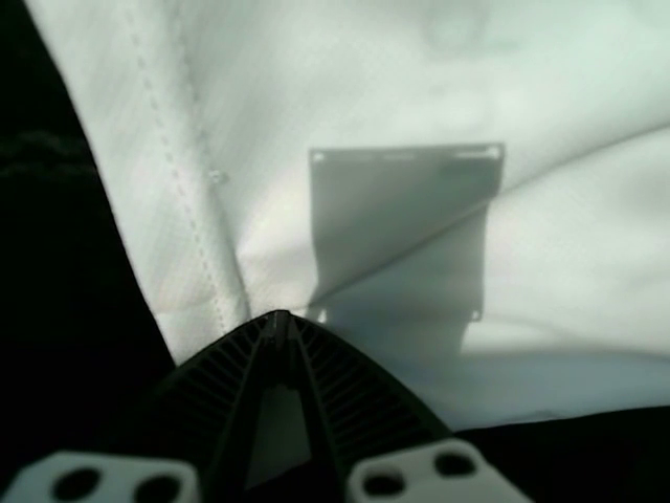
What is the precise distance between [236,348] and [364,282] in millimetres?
50

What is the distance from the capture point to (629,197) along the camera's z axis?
149 millimetres

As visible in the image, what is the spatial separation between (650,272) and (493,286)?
50mm

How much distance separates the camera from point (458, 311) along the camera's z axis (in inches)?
6.41

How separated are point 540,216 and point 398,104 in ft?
0.192

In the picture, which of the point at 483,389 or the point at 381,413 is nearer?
the point at 381,413

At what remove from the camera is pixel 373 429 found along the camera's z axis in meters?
0.103

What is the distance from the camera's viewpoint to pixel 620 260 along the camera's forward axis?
0.509 ft

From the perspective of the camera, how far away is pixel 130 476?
3.34 inches

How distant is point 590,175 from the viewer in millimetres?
147

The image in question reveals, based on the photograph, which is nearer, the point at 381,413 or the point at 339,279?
the point at 381,413

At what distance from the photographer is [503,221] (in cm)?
15.2

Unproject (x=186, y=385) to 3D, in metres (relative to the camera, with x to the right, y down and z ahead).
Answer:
(-0.033, 0.034, 0.115)

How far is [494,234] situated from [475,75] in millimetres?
49

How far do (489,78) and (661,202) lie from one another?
0.069 meters

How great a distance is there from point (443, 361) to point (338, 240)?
0.060 m

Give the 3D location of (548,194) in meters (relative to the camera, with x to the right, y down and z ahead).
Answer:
(0.070, -0.016, 0.149)

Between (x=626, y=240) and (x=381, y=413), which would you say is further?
(x=626, y=240)

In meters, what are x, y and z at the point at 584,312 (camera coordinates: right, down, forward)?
(0.088, 0.023, 0.162)

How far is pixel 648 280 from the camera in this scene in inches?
6.17

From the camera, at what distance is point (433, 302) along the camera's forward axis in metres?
0.161
